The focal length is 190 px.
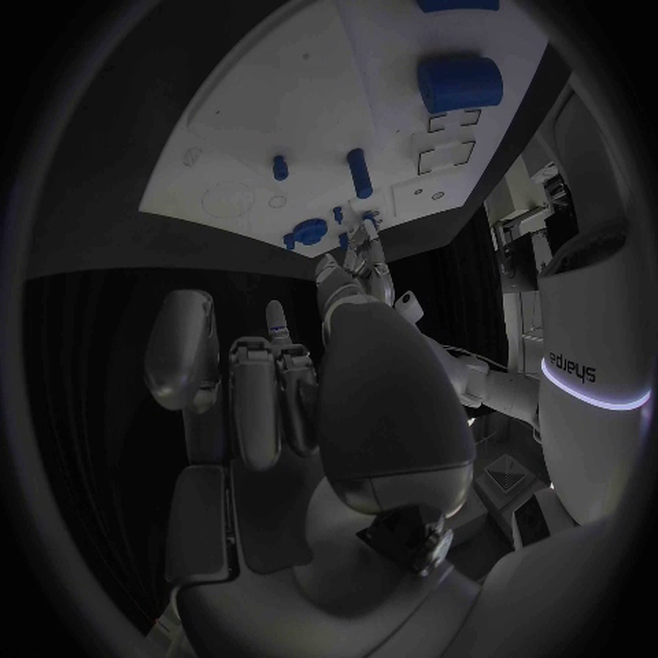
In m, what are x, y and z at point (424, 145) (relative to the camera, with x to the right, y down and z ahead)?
(0.100, -0.146, 0.135)

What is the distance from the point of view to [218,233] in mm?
239

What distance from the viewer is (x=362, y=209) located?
268 millimetres

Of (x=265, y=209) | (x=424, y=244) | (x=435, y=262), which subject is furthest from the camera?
(x=435, y=262)

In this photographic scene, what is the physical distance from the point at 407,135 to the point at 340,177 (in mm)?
83

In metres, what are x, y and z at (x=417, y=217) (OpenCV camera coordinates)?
(0.197, -0.187, 0.335)

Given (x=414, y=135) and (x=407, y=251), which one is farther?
(x=407, y=251)

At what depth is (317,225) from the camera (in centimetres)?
28.5

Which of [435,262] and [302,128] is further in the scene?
[435,262]

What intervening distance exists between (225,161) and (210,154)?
0.053 ft

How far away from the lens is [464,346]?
48.05 inches

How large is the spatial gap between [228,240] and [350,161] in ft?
0.729

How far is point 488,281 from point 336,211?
57.93 inches

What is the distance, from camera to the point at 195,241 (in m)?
0.232

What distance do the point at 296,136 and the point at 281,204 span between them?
0.114 m

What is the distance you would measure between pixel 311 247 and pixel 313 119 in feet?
0.982

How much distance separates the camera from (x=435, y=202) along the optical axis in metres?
0.270

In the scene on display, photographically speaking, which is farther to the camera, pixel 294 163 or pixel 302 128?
pixel 294 163

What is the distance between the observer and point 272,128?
0.102 m

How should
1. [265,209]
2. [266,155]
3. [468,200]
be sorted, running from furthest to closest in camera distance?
[468,200]
[265,209]
[266,155]

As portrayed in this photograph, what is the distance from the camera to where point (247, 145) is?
0.359ft

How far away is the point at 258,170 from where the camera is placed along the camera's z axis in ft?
0.454

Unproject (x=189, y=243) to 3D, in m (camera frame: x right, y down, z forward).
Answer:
(-0.209, -0.104, 0.229)
